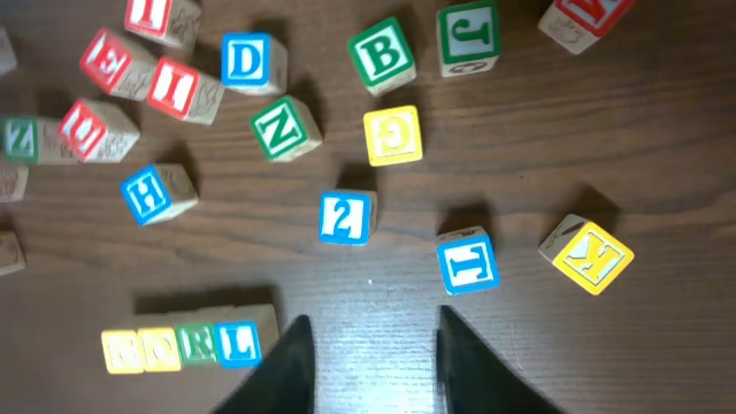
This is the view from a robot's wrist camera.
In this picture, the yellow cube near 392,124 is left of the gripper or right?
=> right
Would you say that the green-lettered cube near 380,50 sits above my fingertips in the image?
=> yes
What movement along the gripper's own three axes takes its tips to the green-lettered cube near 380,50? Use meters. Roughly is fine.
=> right: 0.01 m, then up: 0.06 m, then forward: 0.15 m
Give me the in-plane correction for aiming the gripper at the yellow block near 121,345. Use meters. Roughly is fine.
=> left: 0.17 m, then down: 0.12 m
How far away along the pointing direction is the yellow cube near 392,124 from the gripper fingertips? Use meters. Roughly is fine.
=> roughly 0.14 m
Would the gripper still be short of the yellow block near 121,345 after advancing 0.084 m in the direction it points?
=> yes
